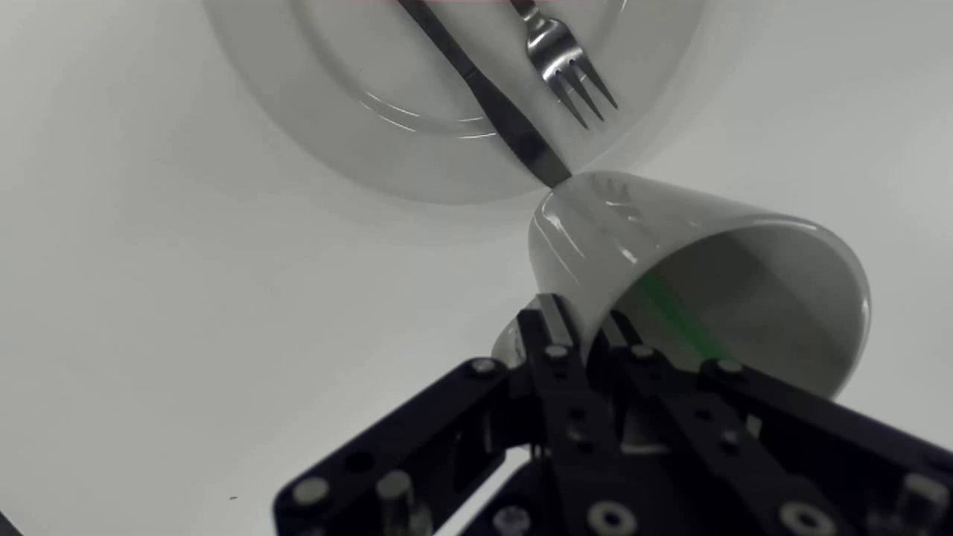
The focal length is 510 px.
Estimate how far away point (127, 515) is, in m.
0.46
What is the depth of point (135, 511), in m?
0.45
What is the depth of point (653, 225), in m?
0.15
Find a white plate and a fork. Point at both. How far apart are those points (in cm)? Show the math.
White plate: pixel (352, 80), depth ≈ 28.7 cm
Fork: pixel (554, 49), depth ≈ 27.7 cm
Gap in the image plane ≈ 11.3 cm
Depth gap = 28.7 - 27.7 = 1.0 cm
Straight-line distance = √(gap in the image plane² + depth gap²) = √(11.3² + 1.0²) = 11.3 cm
